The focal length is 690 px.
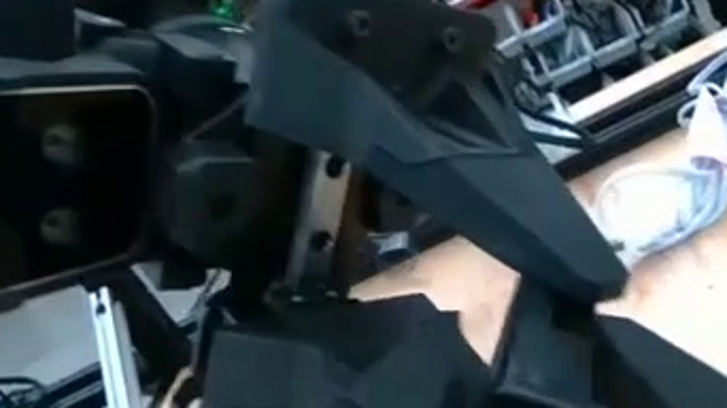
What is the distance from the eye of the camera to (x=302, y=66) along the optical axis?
13.4 cm

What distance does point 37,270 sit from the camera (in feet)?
0.489

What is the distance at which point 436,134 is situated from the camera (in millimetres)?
125

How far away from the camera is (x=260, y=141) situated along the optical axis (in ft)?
0.520

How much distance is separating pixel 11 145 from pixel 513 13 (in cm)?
201.7

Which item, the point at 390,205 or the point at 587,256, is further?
the point at 390,205

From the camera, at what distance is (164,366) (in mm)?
657

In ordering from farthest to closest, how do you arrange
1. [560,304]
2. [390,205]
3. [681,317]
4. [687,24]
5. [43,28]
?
[687,24], [681,317], [390,205], [43,28], [560,304]

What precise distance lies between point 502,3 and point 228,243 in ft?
6.491

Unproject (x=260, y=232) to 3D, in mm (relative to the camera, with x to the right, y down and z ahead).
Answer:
(-23, 7, 165)

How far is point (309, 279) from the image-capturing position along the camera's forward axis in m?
0.168

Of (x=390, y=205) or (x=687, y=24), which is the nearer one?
(x=390, y=205)

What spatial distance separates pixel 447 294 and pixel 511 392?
43.5cm

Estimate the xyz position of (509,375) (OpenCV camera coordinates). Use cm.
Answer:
(1.8, 2.1, 8.4)

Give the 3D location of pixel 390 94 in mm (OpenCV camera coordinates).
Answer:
(6, -21, 135)

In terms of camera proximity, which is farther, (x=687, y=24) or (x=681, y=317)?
(x=687, y=24)

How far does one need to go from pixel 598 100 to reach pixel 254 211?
1.867 ft

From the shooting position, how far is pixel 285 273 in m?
0.170

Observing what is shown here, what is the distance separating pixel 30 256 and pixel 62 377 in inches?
26.01

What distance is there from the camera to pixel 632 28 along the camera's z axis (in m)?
1.960

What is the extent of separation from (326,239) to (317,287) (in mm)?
12

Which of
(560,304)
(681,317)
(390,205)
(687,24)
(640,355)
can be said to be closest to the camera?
(640,355)

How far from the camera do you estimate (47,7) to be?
14.4cm
